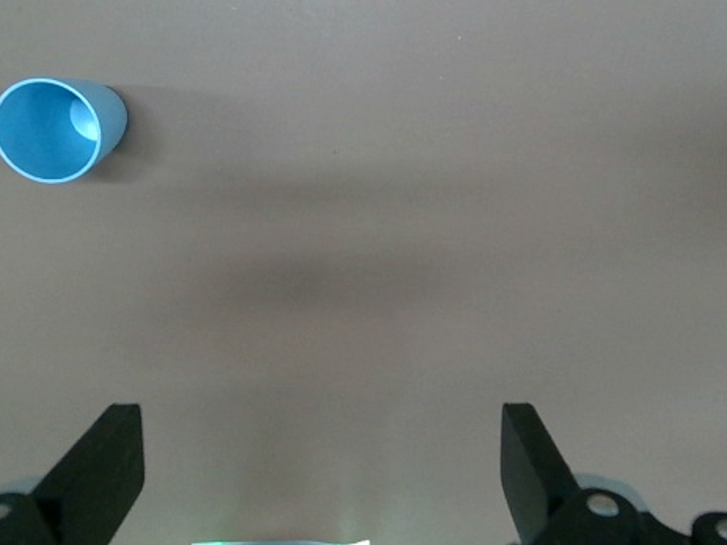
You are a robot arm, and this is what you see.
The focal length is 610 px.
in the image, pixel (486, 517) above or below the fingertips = below
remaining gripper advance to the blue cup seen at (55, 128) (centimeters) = 36.1
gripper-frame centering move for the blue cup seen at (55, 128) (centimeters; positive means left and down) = [+25.3, -8.0]
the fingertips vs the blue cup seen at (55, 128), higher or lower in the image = lower
